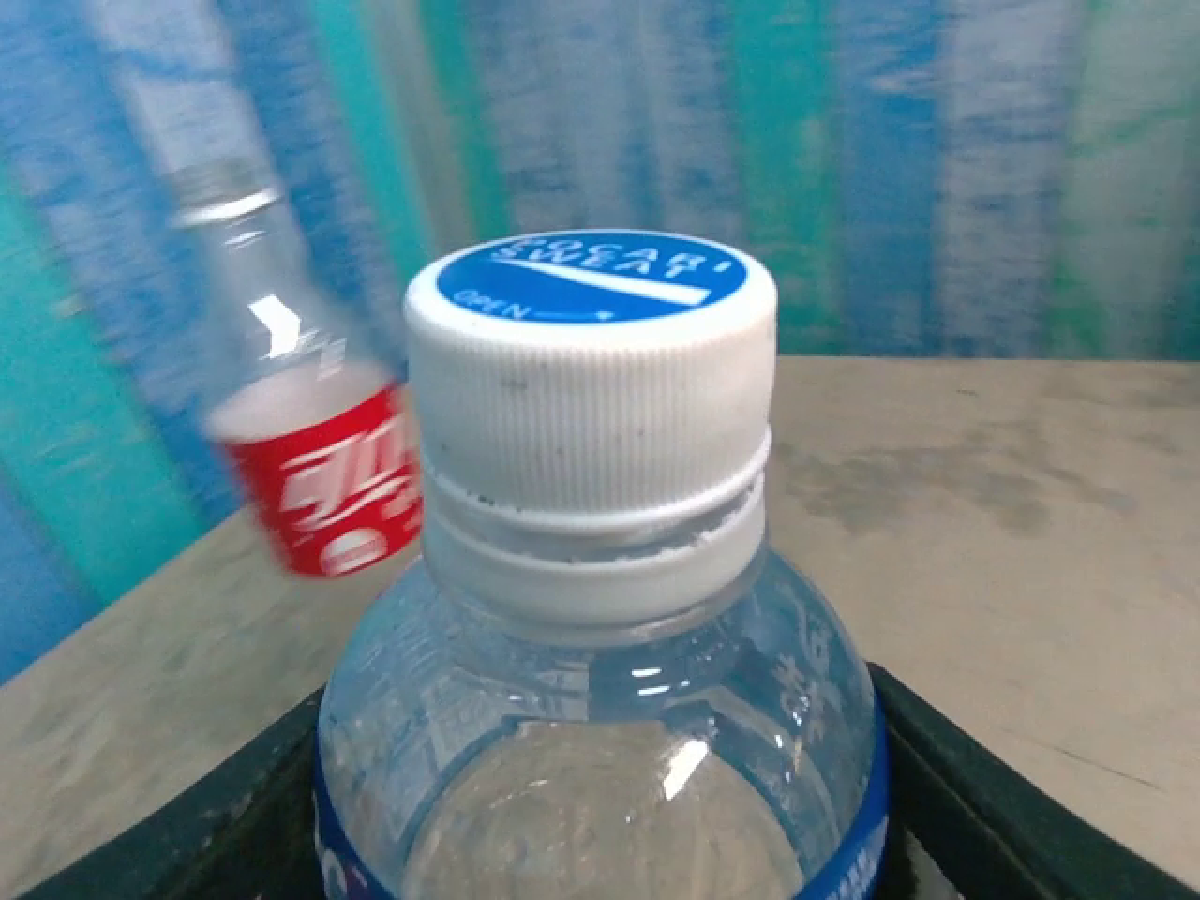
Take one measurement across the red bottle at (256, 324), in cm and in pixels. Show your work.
Actual size ≈ 14.8 cm
Endpoints: (177, 185), (387, 555)
Apparent size = sqrt((387 - 177)^2 + (555 - 185)^2) = 425 px
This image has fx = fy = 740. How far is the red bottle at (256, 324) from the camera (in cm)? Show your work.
Distance from the camera = focal length * actual size / apparent size = 740 * 14.8 / 425 = 25.8 cm
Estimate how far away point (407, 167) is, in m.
0.738
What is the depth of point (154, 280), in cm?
51.9
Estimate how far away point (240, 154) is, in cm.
57.5
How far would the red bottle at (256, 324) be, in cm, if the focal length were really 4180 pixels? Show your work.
Distance from the camera = focal length * actual size / apparent size = 4180 * 14.8 / 425 = 145.6 cm
